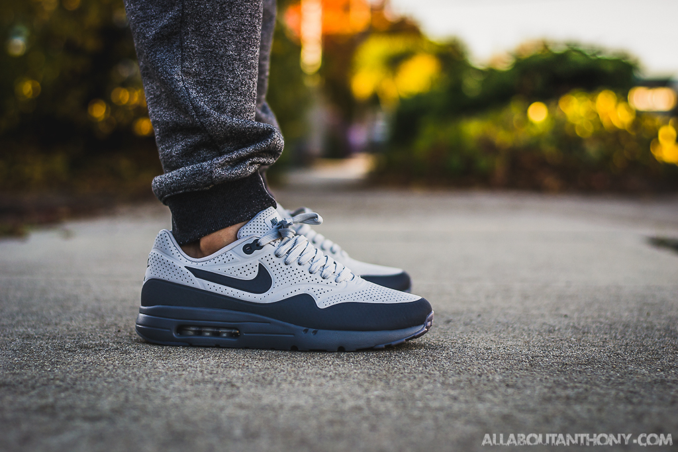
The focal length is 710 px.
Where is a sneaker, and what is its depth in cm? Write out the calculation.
Pixel: (271, 294)
Opposite edges: (144, 282), (431, 311)
Size in the image = √((431 − 144)² + (311 − 282)²) = 288 px
Physical size ≈ 29.5 cm
Distance = focal length × physical size ÷ size in the image = 710 × 29.5 ÷ 288 = 72.7 cm
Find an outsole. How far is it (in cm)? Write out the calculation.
Pixel: (258, 332)
Opposite edges: (136, 323), (423, 334)
Size in the image = √((423 − 136)² + (334 − 323)²) = 287 px
Physical size ≈ 29.0 cm
Distance = focal length × physical size ÷ size in the image = 710 × 29.0 ÷ 287 = 71.7 cm
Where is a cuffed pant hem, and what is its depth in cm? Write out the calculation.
Pixel: (218, 206)
Opposite edges: (171, 223), (266, 190)
Size in the image = √((266 − 171)² + (223 − 190)²) = 101 px
Physical size ≈ 10.4 cm
Distance = focal length × physical size ÷ size in the image = 710 × 10.4 ÷ 101 = 73.1 cm
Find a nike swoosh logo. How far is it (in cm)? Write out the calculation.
Pixel: (236, 282)
Opposite edges: (186, 269), (273, 284)
Size in the image = √((273 − 186)² + (284 − 269)²) = 88 px
Physical size ≈ 9.0 cm
Distance = focal length × physical size ÷ size in the image = 710 × 9.0 ÷ 88 = 72.6 cm
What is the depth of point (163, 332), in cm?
72.6
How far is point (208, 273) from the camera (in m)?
0.731
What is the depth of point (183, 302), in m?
0.732
